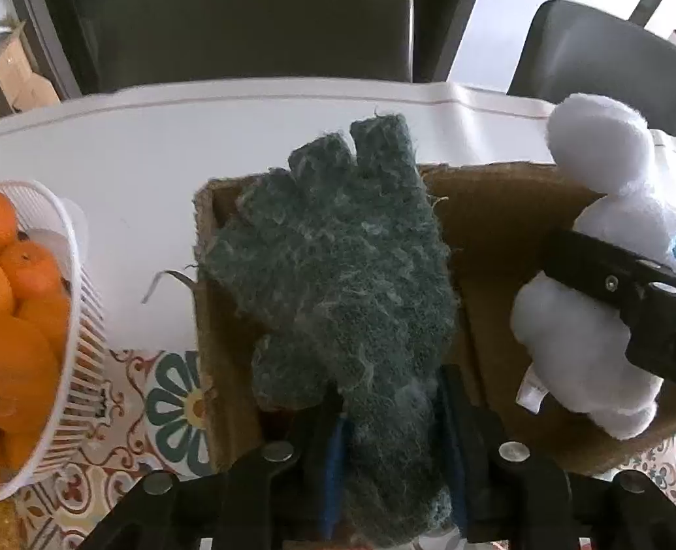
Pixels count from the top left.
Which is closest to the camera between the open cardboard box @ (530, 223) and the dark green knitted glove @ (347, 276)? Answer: dark green knitted glove
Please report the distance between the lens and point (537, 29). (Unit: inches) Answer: 15.7
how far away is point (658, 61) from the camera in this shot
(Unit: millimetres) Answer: 408
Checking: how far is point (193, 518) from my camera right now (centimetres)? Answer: 6.5
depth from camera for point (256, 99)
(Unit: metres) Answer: 0.394
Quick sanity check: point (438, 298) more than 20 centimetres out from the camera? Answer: No
